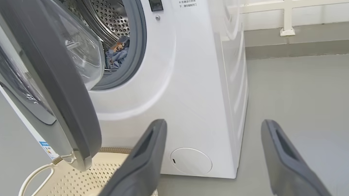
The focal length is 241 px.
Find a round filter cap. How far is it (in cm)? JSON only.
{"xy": [190, 160], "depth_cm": 56.9}
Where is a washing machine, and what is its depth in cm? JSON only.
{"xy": [196, 59], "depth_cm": 42.1}
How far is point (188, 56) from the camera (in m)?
0.42
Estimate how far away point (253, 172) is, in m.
0.61
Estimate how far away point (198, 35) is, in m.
0.40
